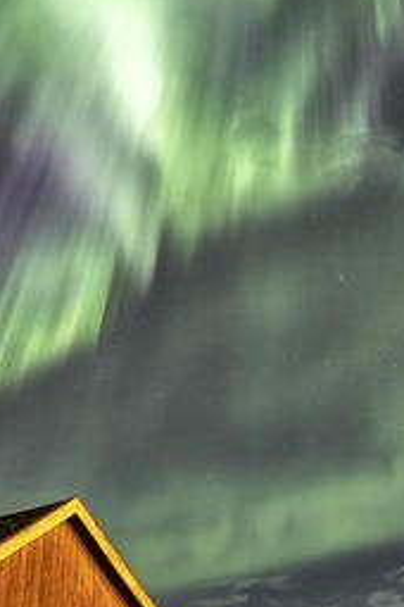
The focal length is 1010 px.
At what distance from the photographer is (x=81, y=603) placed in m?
17.7

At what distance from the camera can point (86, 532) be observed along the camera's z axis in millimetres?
17961

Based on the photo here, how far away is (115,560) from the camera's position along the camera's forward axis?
18199 mm

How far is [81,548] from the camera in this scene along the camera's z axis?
18145 millimetres

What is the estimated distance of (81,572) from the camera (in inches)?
704
